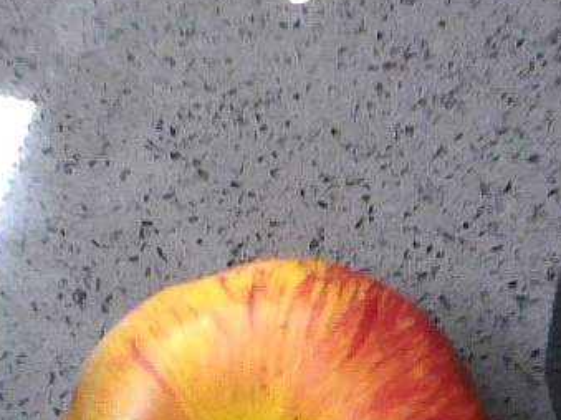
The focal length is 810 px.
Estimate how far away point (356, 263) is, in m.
0.182
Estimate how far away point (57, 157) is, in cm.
19.6
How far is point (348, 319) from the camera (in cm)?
11.8
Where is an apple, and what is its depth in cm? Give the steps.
Pixel: (282, 396)
Opposite edges: (73, 396), (475, 396)
Apparent size = 475 - 73 = 402 px
Physical size ≈ 5.8 cm
Depth = focal length · physical size / apparent size = 810 · 5.8 / 402 = 11.7 cm
